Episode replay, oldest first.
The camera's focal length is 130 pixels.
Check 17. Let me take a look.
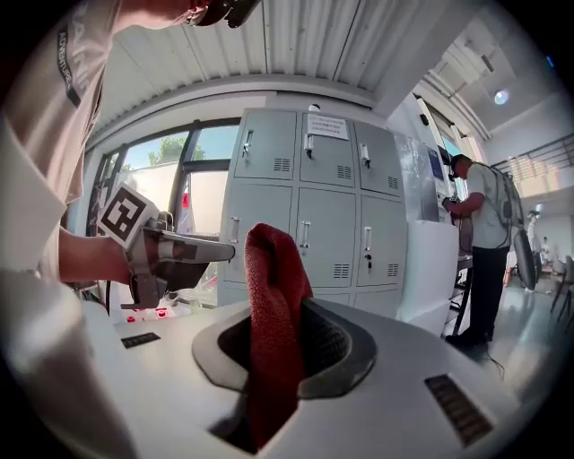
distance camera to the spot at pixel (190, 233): 53.5 inches
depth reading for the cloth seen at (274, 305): 3.3 inches
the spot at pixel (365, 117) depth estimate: 45.5 inches
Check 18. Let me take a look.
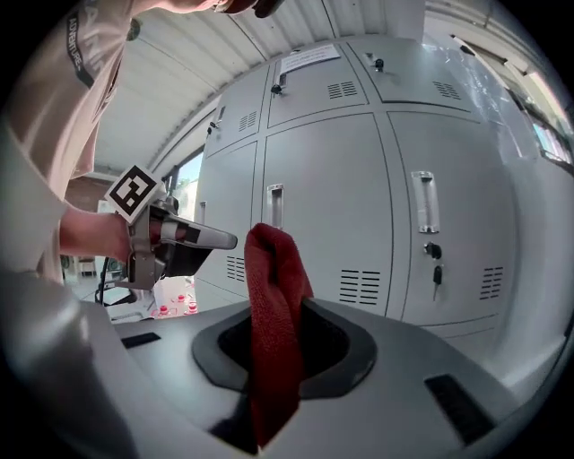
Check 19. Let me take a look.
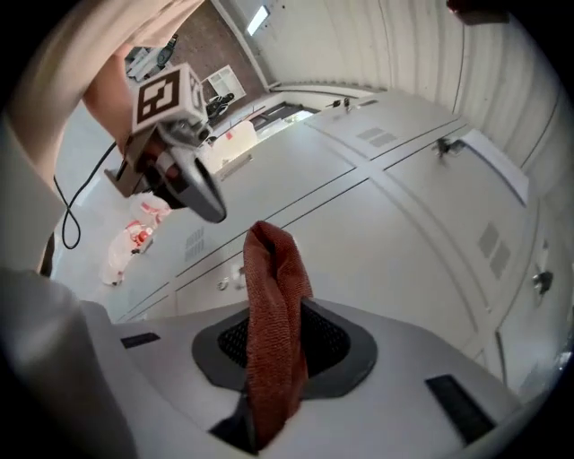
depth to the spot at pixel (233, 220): 9.8 inches
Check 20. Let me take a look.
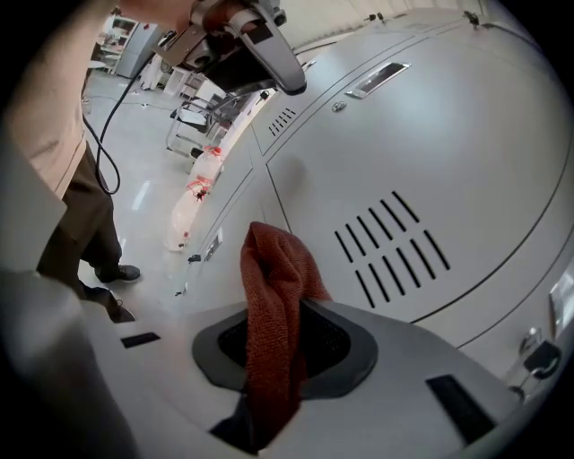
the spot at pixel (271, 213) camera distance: 7.1 inches
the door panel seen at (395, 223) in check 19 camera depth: 5.7 inches
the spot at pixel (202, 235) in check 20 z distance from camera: 17.2 inches
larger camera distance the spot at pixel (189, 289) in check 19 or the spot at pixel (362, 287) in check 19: the spot at pixel (189, 289) in check 19
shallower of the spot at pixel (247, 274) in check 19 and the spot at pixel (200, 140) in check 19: the spot at pixel (247, 274) in check 19
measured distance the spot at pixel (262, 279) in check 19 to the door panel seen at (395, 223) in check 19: 6.6 inches
